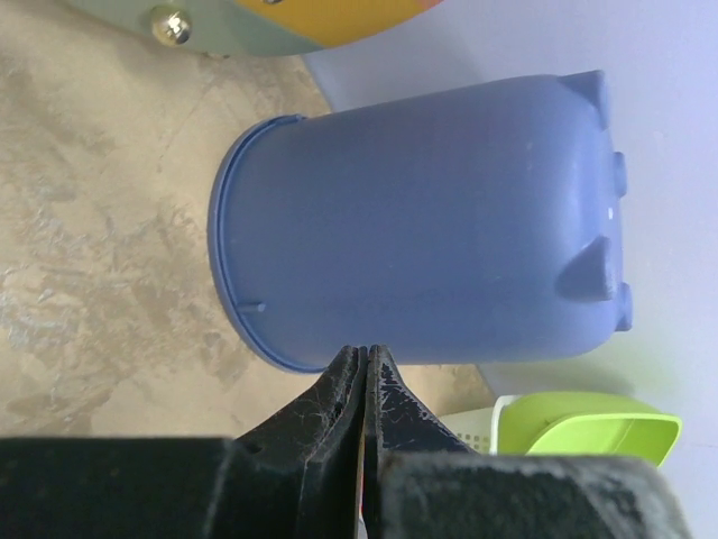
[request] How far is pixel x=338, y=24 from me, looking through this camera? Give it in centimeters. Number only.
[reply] 31.6
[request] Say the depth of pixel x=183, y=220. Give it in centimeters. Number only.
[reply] 36.1
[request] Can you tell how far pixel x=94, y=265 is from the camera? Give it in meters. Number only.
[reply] 0.307
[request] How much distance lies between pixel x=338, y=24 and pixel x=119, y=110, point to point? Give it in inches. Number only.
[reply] 6.1
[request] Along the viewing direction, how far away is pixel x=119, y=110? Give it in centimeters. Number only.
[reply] 32.6
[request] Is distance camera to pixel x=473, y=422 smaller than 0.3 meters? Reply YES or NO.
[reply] NO
